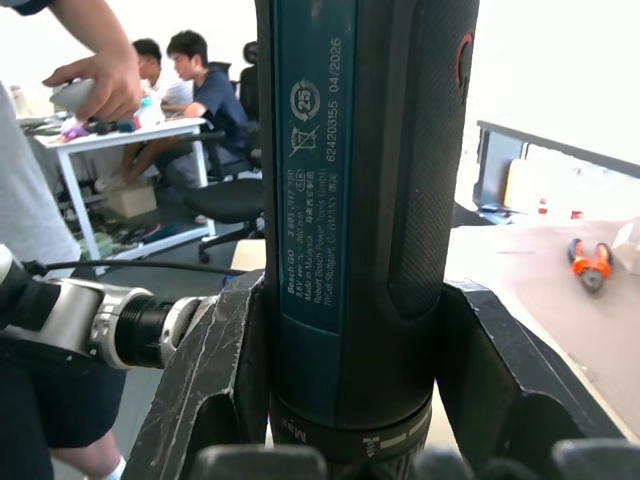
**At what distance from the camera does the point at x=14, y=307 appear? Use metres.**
Roughly 0.272 metres.

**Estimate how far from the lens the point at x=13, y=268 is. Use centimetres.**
Roughly 26.7 centimetres.

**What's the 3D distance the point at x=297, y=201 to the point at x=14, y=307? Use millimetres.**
Roughly 303 millimetres.

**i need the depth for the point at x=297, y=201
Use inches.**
Roughly 2.6 inches.

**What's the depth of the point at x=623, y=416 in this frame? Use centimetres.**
Roughly 34.7 centimetres.

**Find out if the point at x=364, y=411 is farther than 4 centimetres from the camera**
Yes.

